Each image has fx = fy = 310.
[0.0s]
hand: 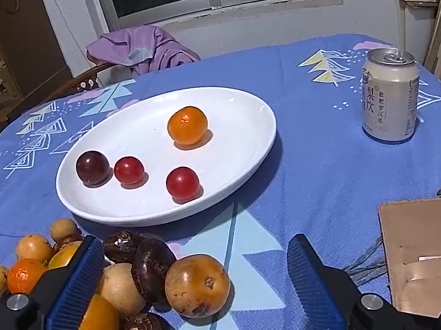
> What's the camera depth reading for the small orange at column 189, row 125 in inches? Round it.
Close to 14 inches.
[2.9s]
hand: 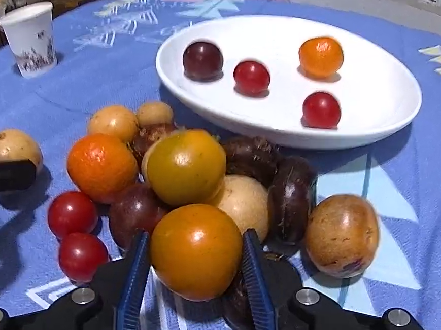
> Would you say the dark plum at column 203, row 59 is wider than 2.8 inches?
No.
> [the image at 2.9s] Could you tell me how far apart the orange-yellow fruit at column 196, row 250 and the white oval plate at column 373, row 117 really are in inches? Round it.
It comes to 9 inches.
